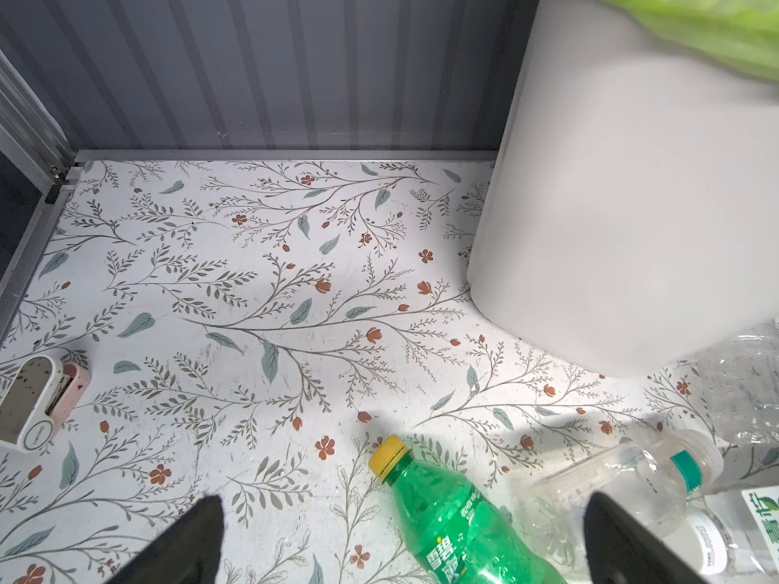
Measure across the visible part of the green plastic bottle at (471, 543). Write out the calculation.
Real size ≈ 5.5 cm
Edges: (436, 577), (501, 515)
Apparent size = sqrt((501 - 436)^2 + (577 - 515)^2) = 90 px
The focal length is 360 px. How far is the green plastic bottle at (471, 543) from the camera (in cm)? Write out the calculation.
Distance = focal length * real size / apparent size = 360 * 5.5 / 90 = 22.0 cm
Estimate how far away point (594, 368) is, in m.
0.340
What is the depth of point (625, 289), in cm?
24.1
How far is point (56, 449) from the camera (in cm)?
28.8
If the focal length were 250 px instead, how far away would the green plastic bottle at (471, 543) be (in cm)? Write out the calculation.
Distance = focal length * real size / apparent size = 250 * 5.5 / 90 = 15.3 cm
